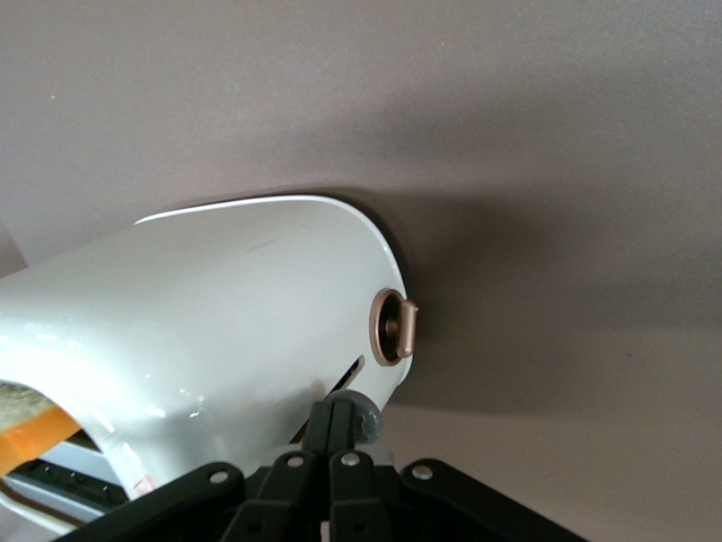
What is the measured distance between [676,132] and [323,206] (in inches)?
6.27

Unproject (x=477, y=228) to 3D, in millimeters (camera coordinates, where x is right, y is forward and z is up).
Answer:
(58, 224, 22)

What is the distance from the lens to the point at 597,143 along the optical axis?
18.5 centimetres

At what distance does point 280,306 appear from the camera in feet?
0.542

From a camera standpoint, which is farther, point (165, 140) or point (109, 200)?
point (109, 200)

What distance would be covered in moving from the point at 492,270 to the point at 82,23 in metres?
0.303

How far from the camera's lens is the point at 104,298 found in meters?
0.150

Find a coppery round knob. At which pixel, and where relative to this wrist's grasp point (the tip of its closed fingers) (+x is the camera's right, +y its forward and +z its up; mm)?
(397,328), offset (26, 63, 25)

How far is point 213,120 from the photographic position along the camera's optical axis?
26.7 cm

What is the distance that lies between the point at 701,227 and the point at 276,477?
0.193m

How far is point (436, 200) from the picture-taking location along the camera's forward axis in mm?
227

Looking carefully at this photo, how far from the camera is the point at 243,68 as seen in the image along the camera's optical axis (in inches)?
9.60

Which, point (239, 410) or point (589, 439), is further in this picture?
point (589, 439)

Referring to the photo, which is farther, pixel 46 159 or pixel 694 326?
pixel 46 159

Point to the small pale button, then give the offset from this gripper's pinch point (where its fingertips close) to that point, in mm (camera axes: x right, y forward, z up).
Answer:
[361, 419], offset (8, -7, 3)

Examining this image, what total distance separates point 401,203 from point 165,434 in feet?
0.520

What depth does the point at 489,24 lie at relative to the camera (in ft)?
0.606

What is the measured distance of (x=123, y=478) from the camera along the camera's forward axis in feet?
0.469

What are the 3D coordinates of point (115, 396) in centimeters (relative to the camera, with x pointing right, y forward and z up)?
(-7.6, 13.1, -3.8)
